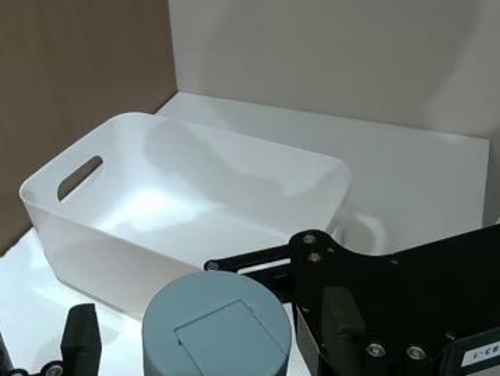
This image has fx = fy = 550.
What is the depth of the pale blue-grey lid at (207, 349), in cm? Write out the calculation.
True size: about 4.5 cm
Edge pixels: (143, 349), (289, 349)
Apparent size = 289 - 143 = 146 px
Distance from the camera = focal length * true size / apparent size = 550 * 4.5 / 146 = 17.0 cm
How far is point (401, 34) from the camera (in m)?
0.740
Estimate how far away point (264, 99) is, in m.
0.895
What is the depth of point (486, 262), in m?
0.208
